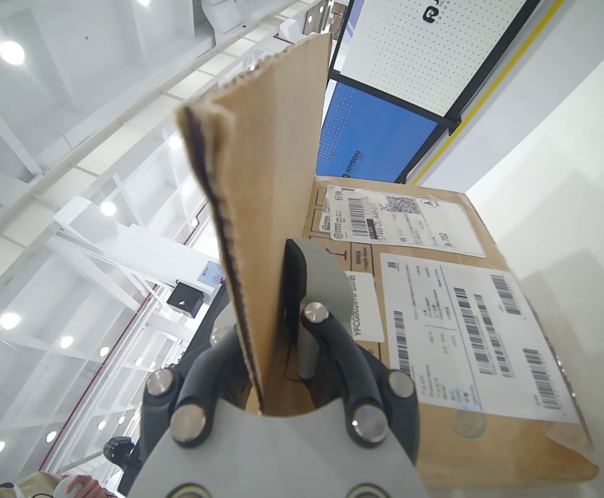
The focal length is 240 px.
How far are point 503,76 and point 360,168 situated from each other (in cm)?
137.4

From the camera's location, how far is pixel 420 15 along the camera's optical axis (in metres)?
1.557

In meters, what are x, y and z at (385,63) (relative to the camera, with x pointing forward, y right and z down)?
(1.847, 0.631, -1.403)

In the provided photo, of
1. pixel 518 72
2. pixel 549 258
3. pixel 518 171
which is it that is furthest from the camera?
pixel 518 72

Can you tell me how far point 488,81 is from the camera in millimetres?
1713

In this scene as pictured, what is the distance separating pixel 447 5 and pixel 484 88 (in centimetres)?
61.4

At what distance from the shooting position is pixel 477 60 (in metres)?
1.655

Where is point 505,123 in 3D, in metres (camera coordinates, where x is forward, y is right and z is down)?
(1.375, 1.152, -0.702)

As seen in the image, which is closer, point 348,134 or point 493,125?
point 493,125

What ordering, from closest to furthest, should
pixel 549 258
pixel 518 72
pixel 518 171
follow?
pixel 549 258, pixel 518 171, pixel 518 72

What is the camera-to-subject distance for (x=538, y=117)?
1.150 meters

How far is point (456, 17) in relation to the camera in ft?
4.941

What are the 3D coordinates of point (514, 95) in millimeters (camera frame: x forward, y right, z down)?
(1388, 1234, -890)

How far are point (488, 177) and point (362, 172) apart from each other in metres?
2.465

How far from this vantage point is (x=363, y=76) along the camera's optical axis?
6.454ft

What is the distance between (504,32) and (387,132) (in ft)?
3.343

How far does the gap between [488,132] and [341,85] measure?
47.19 inches

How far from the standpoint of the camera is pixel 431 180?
206.7 cm

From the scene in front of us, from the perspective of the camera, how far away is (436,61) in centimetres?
173.9

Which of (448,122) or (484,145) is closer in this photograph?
(484,145)

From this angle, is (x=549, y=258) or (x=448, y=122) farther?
(x=448, y=122)

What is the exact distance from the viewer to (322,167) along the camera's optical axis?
283.3 cm

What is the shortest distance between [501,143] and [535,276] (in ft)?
5.066
